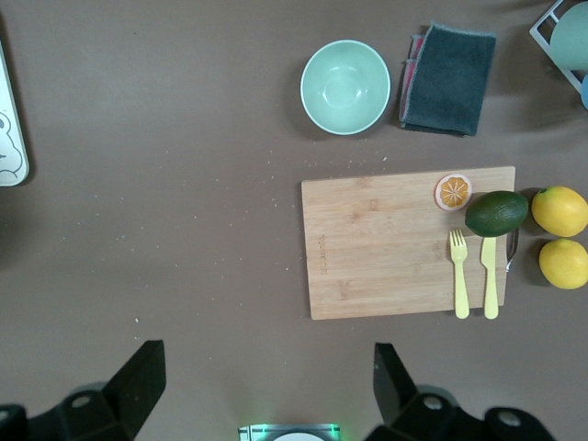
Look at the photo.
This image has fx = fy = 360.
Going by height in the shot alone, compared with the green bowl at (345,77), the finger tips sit lower.
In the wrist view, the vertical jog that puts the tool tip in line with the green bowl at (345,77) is 225 millimeters up.
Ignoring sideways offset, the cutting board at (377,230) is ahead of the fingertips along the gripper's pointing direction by 401 millimeters.
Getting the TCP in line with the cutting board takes 143 millimeters right and 0 millimeters up.
